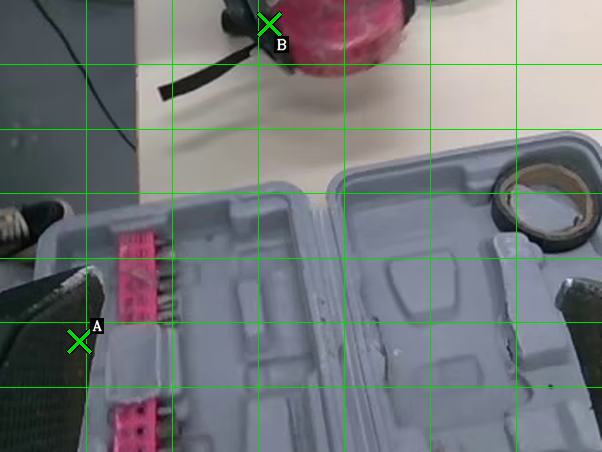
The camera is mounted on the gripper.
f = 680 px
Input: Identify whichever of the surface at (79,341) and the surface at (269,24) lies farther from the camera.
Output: The surface at (269,24)
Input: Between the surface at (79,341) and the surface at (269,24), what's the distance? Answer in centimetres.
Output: 23.5 cm
